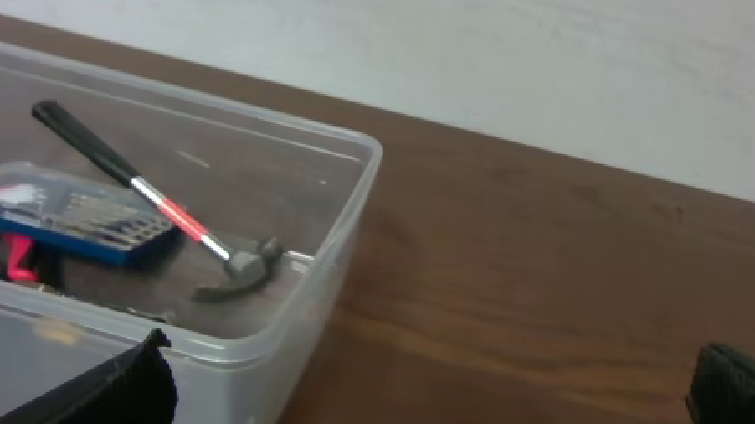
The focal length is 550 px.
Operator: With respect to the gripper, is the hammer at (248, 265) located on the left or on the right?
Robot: left
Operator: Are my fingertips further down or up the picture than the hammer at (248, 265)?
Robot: down
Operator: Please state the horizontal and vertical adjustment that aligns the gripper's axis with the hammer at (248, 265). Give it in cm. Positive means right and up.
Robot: [-11.5, -11.5]
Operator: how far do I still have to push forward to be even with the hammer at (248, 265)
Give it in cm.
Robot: 22.1
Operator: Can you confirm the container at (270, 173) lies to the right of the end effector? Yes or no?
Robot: no
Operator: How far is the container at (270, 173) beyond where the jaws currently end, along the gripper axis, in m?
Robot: 0.258
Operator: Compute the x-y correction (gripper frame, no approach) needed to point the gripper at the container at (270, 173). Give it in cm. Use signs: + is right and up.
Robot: [-10.5, -6.7]
